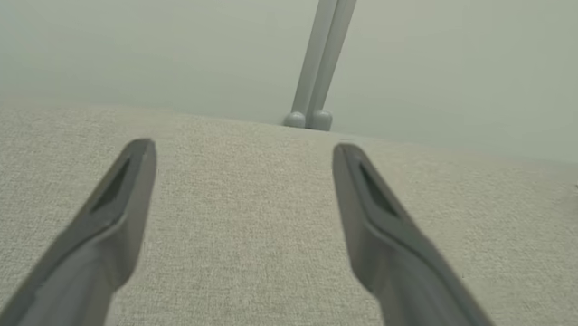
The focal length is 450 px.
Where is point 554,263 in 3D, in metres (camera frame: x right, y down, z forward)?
(0.202, 0.076, 0.366)

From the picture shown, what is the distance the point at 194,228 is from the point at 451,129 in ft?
2.424

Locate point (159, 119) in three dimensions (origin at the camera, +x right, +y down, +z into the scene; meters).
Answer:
(-0.126, -0.043, 0.420)

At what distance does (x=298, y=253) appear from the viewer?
0.303m

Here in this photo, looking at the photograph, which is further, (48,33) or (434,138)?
(434,138)

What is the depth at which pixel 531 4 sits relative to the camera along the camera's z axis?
0.798 m

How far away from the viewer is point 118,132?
14.94 inches

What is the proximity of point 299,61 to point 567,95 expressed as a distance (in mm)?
560

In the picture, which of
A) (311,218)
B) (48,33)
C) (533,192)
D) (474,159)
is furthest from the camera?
(48,33)

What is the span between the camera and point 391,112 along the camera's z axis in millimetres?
865

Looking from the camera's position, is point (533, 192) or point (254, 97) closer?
point (533, 192)

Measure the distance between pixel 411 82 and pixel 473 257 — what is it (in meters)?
0.544

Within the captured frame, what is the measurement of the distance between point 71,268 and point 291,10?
2.253ft

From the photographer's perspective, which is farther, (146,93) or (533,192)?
(146,93)

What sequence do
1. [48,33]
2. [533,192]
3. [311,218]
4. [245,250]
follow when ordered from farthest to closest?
[48,33]
[533,192]
[311,218]
[245,250]

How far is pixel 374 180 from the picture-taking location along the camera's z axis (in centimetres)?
9.4

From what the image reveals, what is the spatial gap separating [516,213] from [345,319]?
9.13 inches

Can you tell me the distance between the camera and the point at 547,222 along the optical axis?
422mm

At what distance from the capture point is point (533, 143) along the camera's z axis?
985mm

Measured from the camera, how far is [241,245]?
0.294 metres

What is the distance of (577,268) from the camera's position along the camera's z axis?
369 millimetres

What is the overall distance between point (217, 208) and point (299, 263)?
0.231ft

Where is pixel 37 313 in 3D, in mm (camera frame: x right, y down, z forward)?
(-35, 21, 59)
